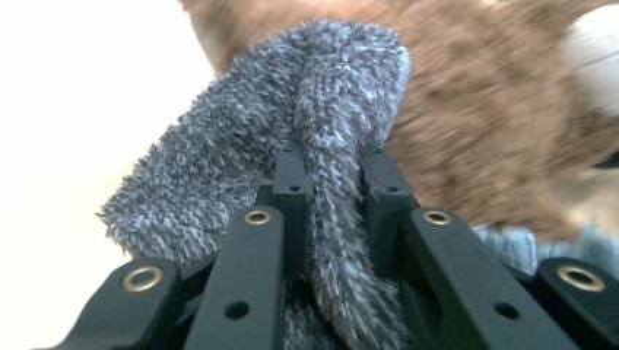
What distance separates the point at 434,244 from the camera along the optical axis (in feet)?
0.220

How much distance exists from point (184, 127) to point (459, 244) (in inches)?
4.51

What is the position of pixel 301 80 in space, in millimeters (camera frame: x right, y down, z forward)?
(-3, -38, 129)

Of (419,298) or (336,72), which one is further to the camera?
(336,72)

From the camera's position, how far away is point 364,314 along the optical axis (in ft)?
0.247

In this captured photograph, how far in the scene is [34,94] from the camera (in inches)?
8.24

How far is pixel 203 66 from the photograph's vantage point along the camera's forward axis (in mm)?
257

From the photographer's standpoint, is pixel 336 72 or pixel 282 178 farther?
pixel 336 72

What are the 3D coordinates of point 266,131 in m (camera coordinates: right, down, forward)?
(-0.017, -0.017, 0.127)

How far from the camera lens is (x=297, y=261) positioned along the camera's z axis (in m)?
0.086

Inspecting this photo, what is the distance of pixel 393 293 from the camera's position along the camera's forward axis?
0.080m

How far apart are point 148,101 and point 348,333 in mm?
214

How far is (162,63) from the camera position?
25.0 centimetres

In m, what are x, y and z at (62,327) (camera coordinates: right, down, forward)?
(-0.111, 0.069, 0.141)

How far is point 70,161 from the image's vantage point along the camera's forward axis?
187 millimetres

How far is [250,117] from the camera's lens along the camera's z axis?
0.425 ft

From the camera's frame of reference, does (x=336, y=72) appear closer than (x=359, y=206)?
No

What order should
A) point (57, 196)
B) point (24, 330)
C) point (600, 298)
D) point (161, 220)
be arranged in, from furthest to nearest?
point (57, 196) > point (24, 330) > point (161, 220) > point (600, 298)

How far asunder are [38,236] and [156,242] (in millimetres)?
107

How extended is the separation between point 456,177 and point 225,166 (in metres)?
0.113

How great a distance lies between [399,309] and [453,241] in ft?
0.075

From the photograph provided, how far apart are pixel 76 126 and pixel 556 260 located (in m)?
0.247

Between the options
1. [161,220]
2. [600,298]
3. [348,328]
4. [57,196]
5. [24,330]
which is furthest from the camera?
[57,196]
